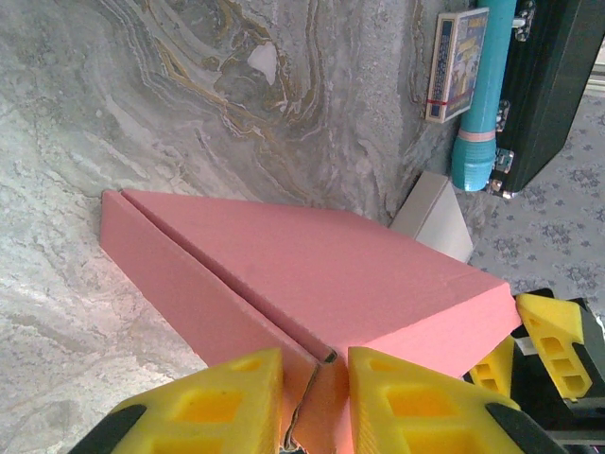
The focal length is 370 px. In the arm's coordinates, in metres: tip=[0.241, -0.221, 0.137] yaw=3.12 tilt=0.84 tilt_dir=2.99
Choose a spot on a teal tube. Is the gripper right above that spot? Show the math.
Teal tube: pixel (474, 155)
Going straight down, the gripper lands at: (272, 336)
Offset right in the picture ≈ 0.350 m
Offset up in the picture ≈ -0.061 m (measured parallel to the ground, though from here the point appears above the landing spot)
Picture right, in the arm's axes = (cos(yaw), sin(yaw)) = (cos(3.12), sin(3.12)) = (-1.000, 0.022)
Picture up, in the arm's axes = (-sin(yaw), cos(yaw)) = (-0.022, -1.000)
Move = offset right * picture right + offset up * picture up = 0.350 * (-1.000, 0.022) + (-0.061) * (-0.022, -1.000) = (-0.349, 0.069) m
New position = tip + move = (0.241, -0.221) + (-0.349, 0.069) = (-0.108, -0.152) m
Length of the move = sqrt((-0.349)^2 + 0.069^2) = 0.356 m
Lined up (within 0.02 m)? 0.356 >= 0.02, so no
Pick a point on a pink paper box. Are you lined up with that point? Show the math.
Pink paper box: pixel (247, 276)
Going straight down, the gripper lands at: (272, 336)
Offset right in the picture ≈ 0.010 m (measured parallel to the ground, though from here the point appears left of the landing spot)
Offset up in the picture ≈ 0.003 m
Picture right, in the arm's axes = (cos(yaw), sin(yaw)) = (cos(3.12), sin(3.12)) = (-1.000, 0.022)
Picture up, in the arm's axes = (-sin(yaw), cos(yaw)) = (-0.022, -1.000)
Move = offset right * picture right + offset up * picture up = 0.010 * (-1.000, 0.022) + 0.003 * (-0.022, -1.000) = (-0.010, -0.003) m
New position = tip + move = (0.241, -0.221) + (-0.010, -0.003) = (0.231, -0.224) m
Length of the move = sqrt((-0.010)^2 + (-0.003)^2) = 0.010 m
Lined up (within 0.02 m)? 0.010 < 0.02, so yes
